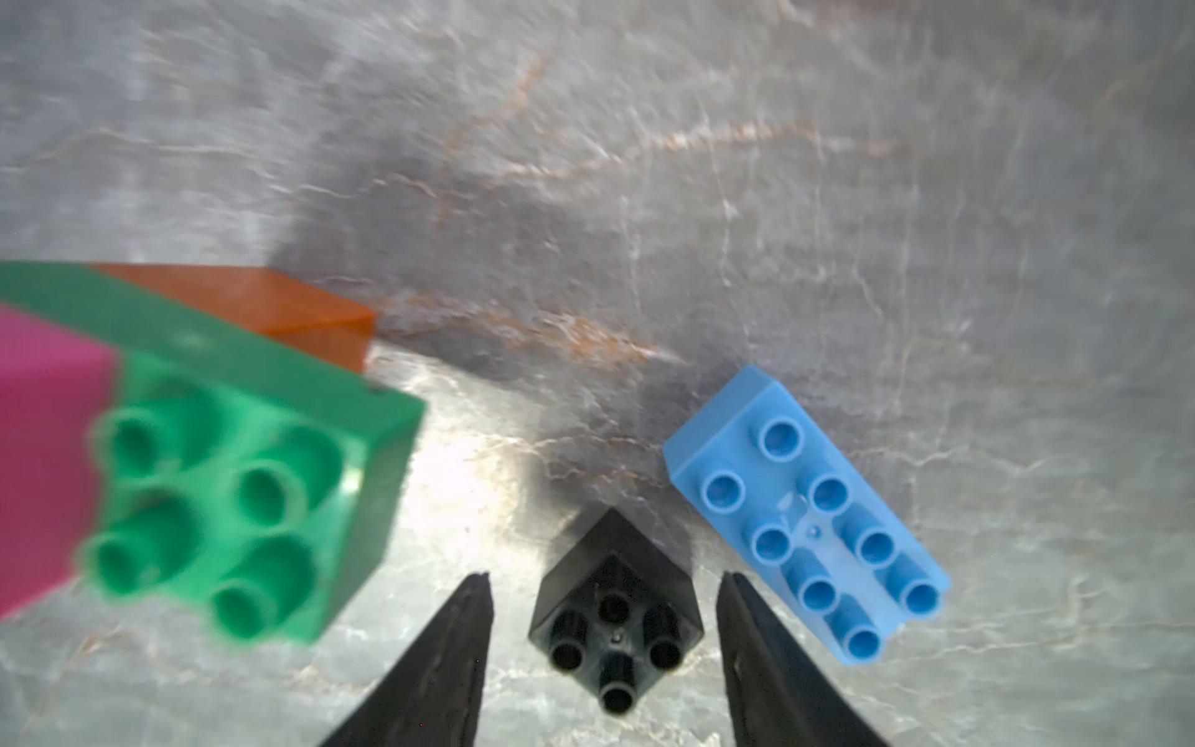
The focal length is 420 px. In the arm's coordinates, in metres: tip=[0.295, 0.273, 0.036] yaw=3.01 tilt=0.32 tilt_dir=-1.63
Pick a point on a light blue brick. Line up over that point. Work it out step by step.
Light blue brick: at (769, 480)
Spot straight below the gripper: (603, 597)
Offset right in the picture ~ 0.037 m
Offset up in the picture ~ 0.026 m
Picture right, in the arm's axes = (cos(yaw), sin(yaw)) = (cos(3.01), sin(3.01)) = (-0.991, 0.131)
Picture up, in the arm's axes = (-sin(yaw), cos(yaw)) = (-0.131, -0.991)
Move = offset right * picture right + offset up * picture up = 0.037 * (-0.991, 0.131) + 0.026 * (-0.131, -0.991) = (-0.040, -0.021) m
Goal = tip + move = (0.295, 0.273) + (-0.040, -0.021) = (0.255, 0.252) m
Length of the move = sqrt((-0.040)**2 + (-0.021)**2) = 0.045 m
Lined up already (within 0.02 m)? 0.045 >= 0.02, so no
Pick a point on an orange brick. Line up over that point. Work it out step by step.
Orange brick: at (309, 315)
Spot straight below the gripper: (603, 597)
Offset right in the picture ~ -0.061 m
Offset up in the picture ~ 0.060 m
Picture right, in the arm's axes = (cos(yaw), sin(yaw)) = (cos(3.01), sin(3.01)) = (-0.991, 0.131)
Picture up, in the arm's axes = (-sin(yaw), cos(yaw)) = (-0.131, -0.991)
Move = offset right * picture right + offset up * picture up = -0.061 * (-0.991, 0.131) + 0.060 * (-0.131, -0.991) = (0.053, -0.067) m
Goal = tip + move = (0.295, 0.273) + (0.053, -0.067) = (0.348, 0.206) m
Length of the move = sqrt(0.053**2 + (-0.067)**2) = 0.085 m
Lined up already (within 0.02 m)? 0.085 >= 0.02, so no
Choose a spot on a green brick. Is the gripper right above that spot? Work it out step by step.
Green brick: at (251, 449)
Spot straight below the gripper: (603, 597)
Offset right in the picture ~ -0.045 m
Offset up in the picture ~ 0.045 m
Picture right, in the arm's axes = (cos(yaw), sin(yaw)) = (cos(3.01), sin(3.01)) = (-0.991, 0.131)
Picture up, in the arm's axes = (-sin(yaw), cos(yaw)) = (-0.131, -0.991)
Move = offset right * picture right + offset up * picture up = -0.045 * (-0.991, 0.131) + 0.045 * (-0.131, -0.991) = (0.039, -0.050) m
Goal = tip + move = (0.295, 0.273) + (0.039, -0.050) = (0.334, 0.223) m
Length of the move = sqrt(0.039**2 + (-0.050)**2) = 0.063 m
Lined up (within 0.02 m)? 0.063 >= 0.02, so no
